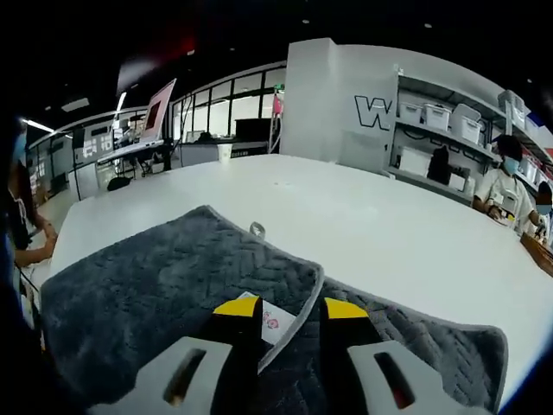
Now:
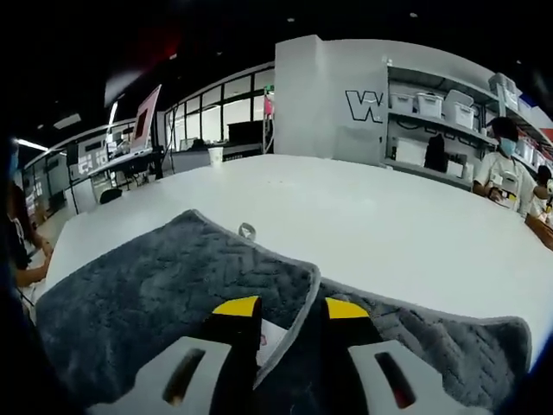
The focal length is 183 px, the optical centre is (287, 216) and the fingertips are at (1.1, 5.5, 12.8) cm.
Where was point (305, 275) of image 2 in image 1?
[310, 272]
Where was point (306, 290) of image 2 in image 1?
[311, 285]
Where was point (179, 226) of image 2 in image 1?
[193, 221]
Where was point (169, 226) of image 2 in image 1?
[184, 220]
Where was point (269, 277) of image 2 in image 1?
[279, 272]
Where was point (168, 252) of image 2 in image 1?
[184, 244]
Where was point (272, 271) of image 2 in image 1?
[282, 267]
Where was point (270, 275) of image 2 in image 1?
[280, 270]
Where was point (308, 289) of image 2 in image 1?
[313, 284]
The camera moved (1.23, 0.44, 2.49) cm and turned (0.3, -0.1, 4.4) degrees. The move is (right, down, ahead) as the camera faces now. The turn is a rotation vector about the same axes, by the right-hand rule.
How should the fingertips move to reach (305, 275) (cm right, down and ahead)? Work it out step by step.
Same point in image 1: (310, 272)
Lens distortion: small
Without the rotation = (310, 272) rotated by (-0.3, 0.1, -4.4) degrees = (315, 271)
Shift in x = 315 − 305 = 10 px
Pixels from centre = 315 − 287 = 28 px
Depth = (focal length × move right − pixels from centre × move ahead) / shift = (183 × 1.23 − 28 × 2.49) / 10 = (225.09 − 69.72) / 10 = 155.37 / 10 = 15.5 cm
Right of the camera ≈ 1.6 cm
Down from the camera ≈ 5.2 cm
From the fingertips = (right, down, depth) − fingertips = (1.6, 5.2, 15.5) − (1.1, 5.5, 12.8) = (0.5, -0.3, 2.7) cm
Would closing now pinch that exact spot? no
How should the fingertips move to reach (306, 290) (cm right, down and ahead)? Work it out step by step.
Same point in image 1: (311, 285)
Lens distortion: small
Without the rotation = (311, 285) rotated by (-0.3, 0.1, -4.4) degrees = (317, 284)
Shift in x = 317 − 306 = 11 px
Pixels from centre = 317 − 287 = 30 px
Depth = (focal length × move right − pixels from centre × move ahead) / shift = (183 × 1.23 − 30 × 2.49) / 11 = (225.09 − 74.7) / 11 = 150.39 / 11 = 13.7 cm
Right of the camera ≈ 1.5 cm
Down from the camera ≈ 5.8 cm
From the fingertips = (right, down, depth) − fingertips = (1.5, 5.8, 13.7) − (1.1, 5.5, 12.8) = (0.4, 0.3, 0.9) cm
Would closing now pinch that exact spot? maybe
